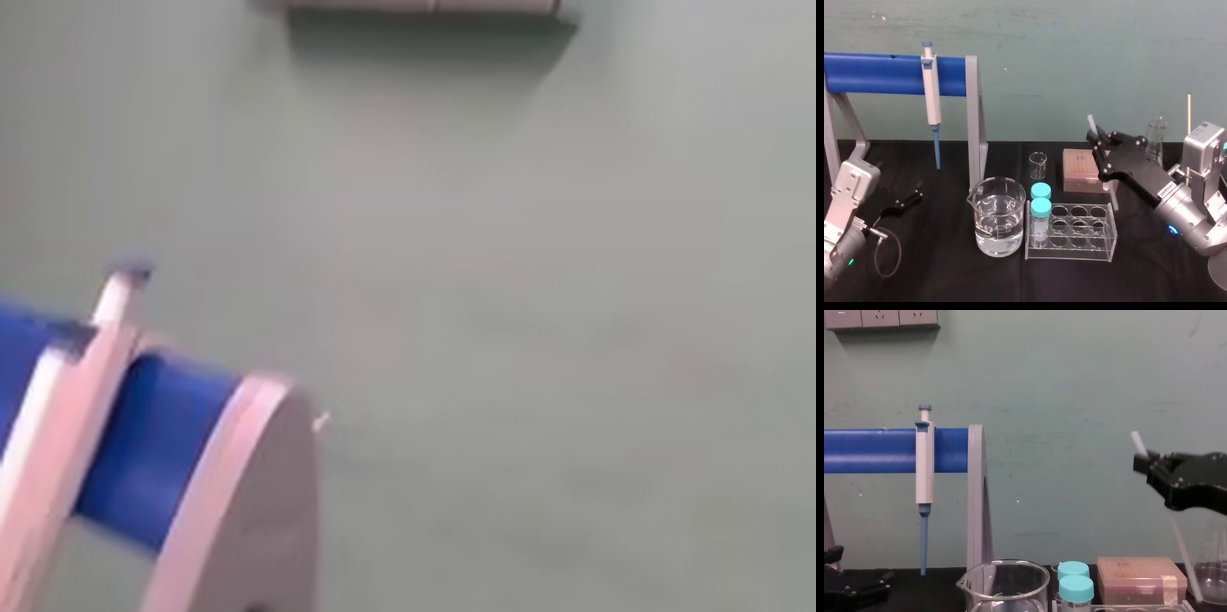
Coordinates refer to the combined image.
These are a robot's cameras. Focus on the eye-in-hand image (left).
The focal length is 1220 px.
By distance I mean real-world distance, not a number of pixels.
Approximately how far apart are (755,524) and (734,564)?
27mm

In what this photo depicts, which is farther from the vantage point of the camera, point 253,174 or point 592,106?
point 253,174

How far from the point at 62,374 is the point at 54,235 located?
0.68m

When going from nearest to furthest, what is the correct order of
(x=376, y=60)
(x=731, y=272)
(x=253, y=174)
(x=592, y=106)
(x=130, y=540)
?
(x=130, y=540), (x=731, y=272), (x=592, y=106), (x=376, y=60), (x=253, y=174)

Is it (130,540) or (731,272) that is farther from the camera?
(731,272)

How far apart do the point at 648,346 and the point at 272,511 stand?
1.236 ft

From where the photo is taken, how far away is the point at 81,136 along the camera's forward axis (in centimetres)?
105.9

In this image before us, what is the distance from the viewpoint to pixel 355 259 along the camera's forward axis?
0.87m

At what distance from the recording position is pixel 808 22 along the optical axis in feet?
2.31

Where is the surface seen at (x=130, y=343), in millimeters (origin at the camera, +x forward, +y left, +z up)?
(444, 102, -14)

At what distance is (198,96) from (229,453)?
619 millimetres

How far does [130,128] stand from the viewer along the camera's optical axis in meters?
1.02

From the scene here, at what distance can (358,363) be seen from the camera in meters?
0.86

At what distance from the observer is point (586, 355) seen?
76.1cm

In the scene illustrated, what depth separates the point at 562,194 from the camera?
0.78 meters

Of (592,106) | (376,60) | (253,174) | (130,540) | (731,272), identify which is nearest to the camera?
(130,540)

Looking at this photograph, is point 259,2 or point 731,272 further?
point 259,2

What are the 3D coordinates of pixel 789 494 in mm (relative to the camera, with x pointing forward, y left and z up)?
(680, -212, -106)

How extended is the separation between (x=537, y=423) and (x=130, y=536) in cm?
39.2

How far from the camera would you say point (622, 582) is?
732 mm

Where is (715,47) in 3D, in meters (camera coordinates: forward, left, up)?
(0.733, -0.177, 0.148)

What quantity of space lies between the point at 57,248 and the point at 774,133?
632 mm

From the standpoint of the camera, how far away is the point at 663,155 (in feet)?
2.44
